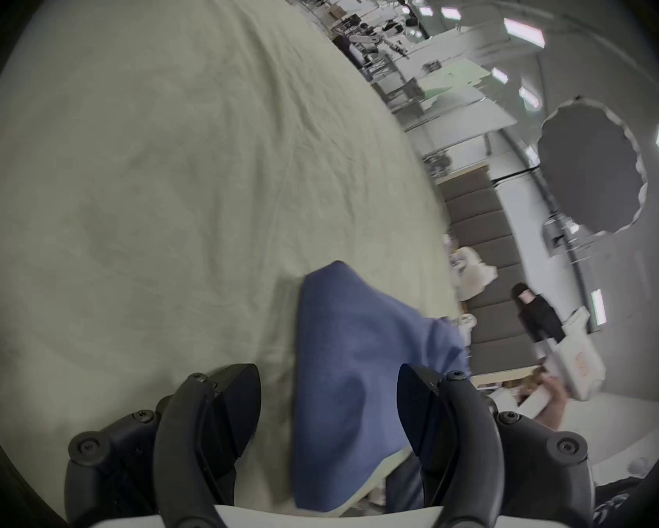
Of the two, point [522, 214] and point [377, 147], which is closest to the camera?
point [377, 147]
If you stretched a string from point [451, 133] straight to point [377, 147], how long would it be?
295.8 centimetres
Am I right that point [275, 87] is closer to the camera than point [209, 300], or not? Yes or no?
no
